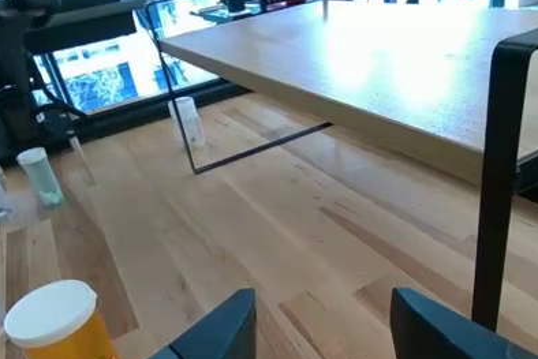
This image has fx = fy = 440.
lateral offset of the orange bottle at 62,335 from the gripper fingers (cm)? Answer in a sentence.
The TCP must translate sideways to align with the orange bottle at 62,335, by 12.5 centimetres to the left.
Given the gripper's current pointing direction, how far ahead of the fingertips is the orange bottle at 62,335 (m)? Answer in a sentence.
The remaining forward travel before the fingers are even with the orange bottle at 62,335 is 0.093 metres.
